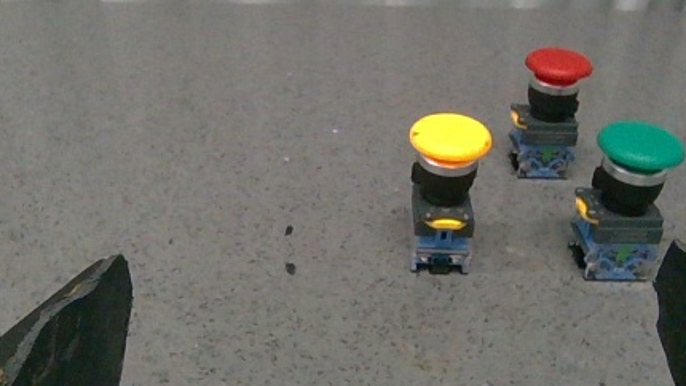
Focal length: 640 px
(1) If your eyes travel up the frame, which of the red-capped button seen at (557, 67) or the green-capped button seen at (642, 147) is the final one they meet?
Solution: The red-capped button
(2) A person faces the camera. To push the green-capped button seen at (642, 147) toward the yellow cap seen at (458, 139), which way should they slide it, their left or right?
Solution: Right
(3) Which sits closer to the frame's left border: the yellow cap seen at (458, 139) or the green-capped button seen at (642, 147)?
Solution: The yellow cap
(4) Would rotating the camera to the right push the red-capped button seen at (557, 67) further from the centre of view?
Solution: No
